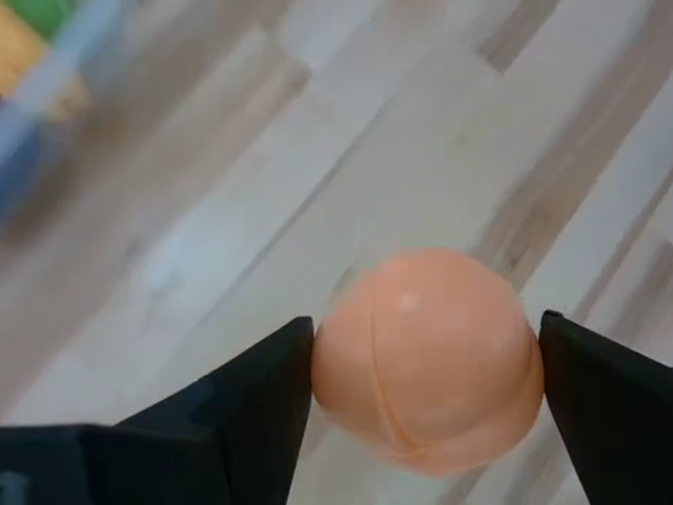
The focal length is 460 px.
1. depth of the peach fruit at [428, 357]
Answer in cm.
8.7
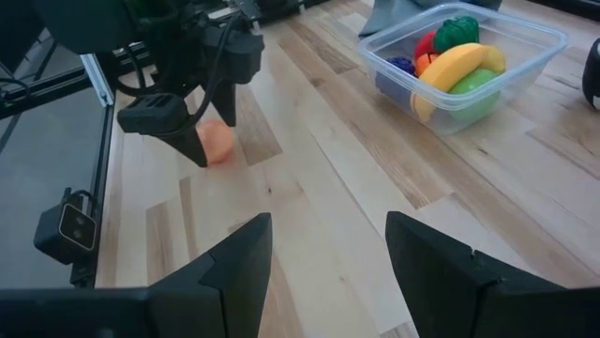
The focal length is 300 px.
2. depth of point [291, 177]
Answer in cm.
34.9
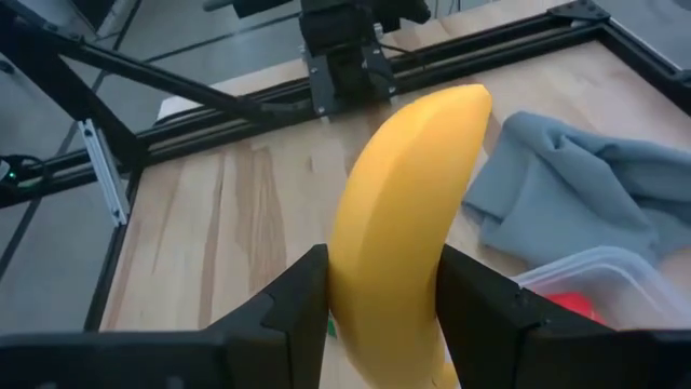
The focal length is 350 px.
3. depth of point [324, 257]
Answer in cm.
9.5
